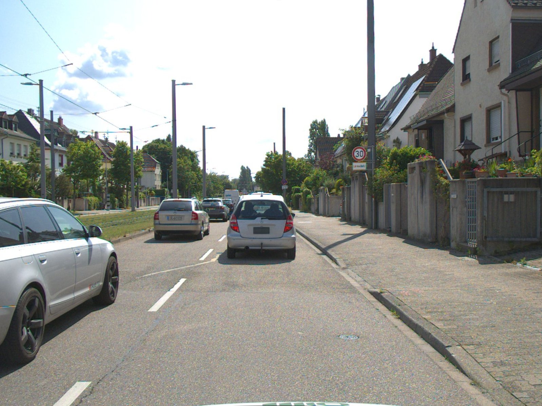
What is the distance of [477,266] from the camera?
10925 mm

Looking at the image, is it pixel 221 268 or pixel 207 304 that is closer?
pixel 207 304

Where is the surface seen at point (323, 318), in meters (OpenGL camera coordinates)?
(0.67, -1.40, -6.96)

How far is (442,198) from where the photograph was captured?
15.7 m

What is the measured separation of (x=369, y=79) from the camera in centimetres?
2347

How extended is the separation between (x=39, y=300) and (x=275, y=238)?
822 centimetres

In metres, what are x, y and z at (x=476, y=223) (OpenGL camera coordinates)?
(5.01, -0.47, -13.27)

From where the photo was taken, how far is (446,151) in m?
27.9

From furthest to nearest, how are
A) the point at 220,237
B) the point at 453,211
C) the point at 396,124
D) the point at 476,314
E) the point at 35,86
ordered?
the point at 396,124
the point at 35,86
the point at 220,237
the point at 453,211
the point at 476,314

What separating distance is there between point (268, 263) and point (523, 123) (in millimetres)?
11480

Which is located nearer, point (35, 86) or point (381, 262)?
point (381, 262)

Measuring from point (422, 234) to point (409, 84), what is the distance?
33.9 meters

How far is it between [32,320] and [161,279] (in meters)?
5.12

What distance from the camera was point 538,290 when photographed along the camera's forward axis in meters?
8.03

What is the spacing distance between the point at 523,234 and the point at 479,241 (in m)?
1.01

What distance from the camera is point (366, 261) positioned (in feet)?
42.3

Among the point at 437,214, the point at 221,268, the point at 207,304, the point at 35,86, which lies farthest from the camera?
the point at 35,86

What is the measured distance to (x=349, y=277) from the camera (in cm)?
1078

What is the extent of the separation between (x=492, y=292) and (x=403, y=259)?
4.77 m

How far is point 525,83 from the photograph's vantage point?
1779 cm

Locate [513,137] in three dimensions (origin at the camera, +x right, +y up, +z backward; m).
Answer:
(9.12, 2.36, -20.48)

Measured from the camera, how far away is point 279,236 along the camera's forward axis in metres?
13.2
